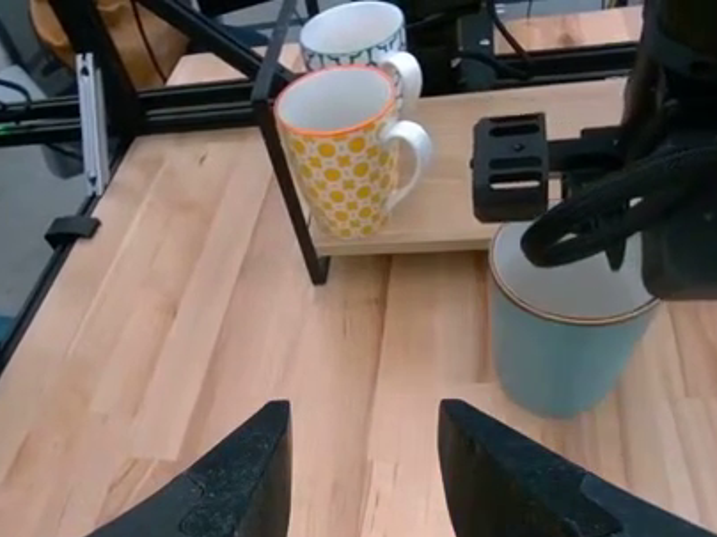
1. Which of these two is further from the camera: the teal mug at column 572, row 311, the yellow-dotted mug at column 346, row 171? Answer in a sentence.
I think the yellow-dotted mug.
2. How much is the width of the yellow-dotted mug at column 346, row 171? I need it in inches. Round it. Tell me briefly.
roughly 3 inches
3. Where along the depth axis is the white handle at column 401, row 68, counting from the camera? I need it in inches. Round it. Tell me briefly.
17 inches from the camera.
